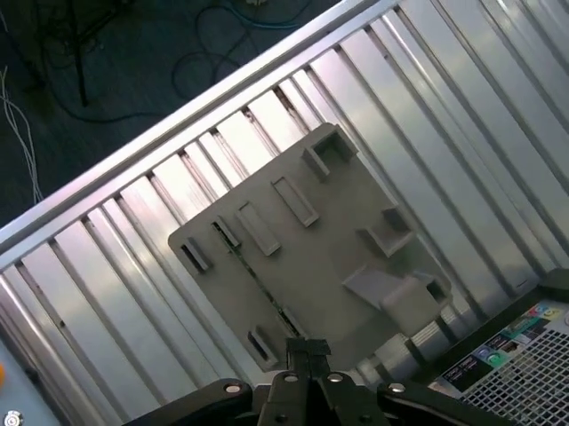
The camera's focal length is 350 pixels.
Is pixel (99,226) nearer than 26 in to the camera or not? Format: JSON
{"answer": true}
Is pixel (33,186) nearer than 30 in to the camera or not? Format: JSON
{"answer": false}
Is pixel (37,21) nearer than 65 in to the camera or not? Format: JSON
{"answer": true}
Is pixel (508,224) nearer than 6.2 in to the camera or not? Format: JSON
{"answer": false}
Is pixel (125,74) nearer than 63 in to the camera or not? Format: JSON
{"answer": true}
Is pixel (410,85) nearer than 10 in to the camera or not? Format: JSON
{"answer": false}
